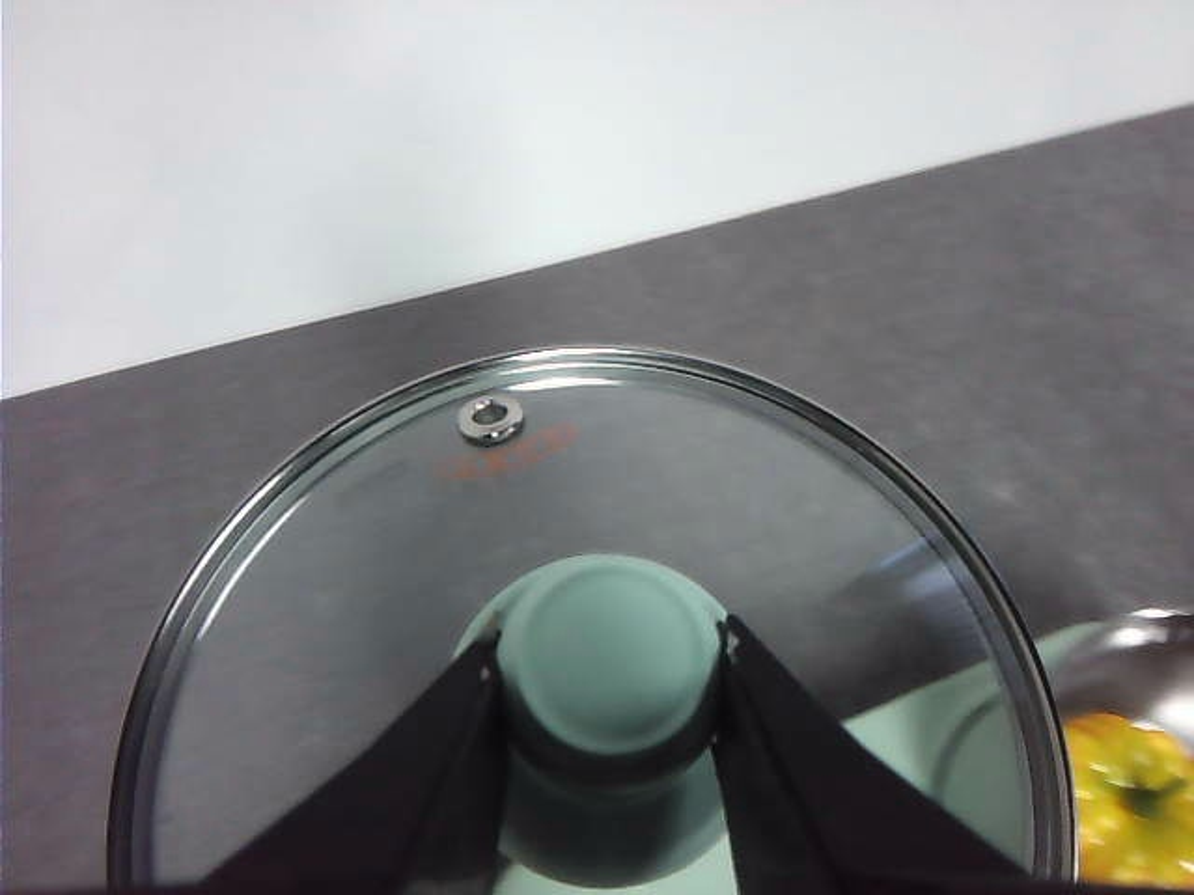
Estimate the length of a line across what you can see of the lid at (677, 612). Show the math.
Real span ≈ 15.4 cm
Edge pixels: (166, 617), (1011, 610)
Span in the image = √((1011 - 166)² + (617 - 610)²) = 845 px
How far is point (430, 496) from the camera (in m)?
0.169
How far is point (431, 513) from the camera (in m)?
0.169
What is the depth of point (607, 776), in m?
0.104
